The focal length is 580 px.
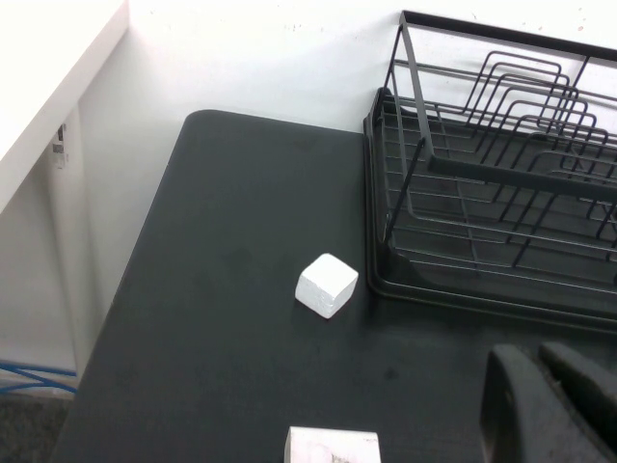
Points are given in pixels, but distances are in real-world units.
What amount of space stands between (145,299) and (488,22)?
1.556 ft

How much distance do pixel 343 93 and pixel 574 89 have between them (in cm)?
27.4

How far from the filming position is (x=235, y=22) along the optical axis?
638 millimetres

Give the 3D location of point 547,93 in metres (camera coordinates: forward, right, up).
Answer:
(0.661, 0.273, 0.165)

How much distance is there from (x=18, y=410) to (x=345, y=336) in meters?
0.96

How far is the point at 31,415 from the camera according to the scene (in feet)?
3.85

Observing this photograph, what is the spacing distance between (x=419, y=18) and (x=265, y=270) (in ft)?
1.10

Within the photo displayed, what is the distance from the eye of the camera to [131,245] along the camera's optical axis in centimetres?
86.3

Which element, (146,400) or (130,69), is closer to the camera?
(146,400)

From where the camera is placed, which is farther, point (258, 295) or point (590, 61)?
point (590, 61)

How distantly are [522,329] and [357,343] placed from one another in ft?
0.50

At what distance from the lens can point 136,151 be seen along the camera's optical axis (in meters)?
0.75

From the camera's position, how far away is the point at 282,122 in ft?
2.36

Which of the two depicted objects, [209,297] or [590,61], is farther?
[590,61]

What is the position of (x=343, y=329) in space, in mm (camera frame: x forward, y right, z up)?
(480, 32, -75)

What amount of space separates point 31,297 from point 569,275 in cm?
76.9

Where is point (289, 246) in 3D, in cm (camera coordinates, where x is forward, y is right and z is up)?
(54.7, -1.4, -0.7)

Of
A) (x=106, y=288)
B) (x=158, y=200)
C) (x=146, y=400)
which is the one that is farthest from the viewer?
(x=106, y=288)

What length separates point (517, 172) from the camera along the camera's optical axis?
0.43 meters

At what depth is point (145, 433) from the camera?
1.251 feet

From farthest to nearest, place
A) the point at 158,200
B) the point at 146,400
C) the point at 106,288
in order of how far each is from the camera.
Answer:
the point at 106,288 > the point at 158,200 > the point at 146,400

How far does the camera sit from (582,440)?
7.8cm

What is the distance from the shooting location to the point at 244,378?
427 millimetres
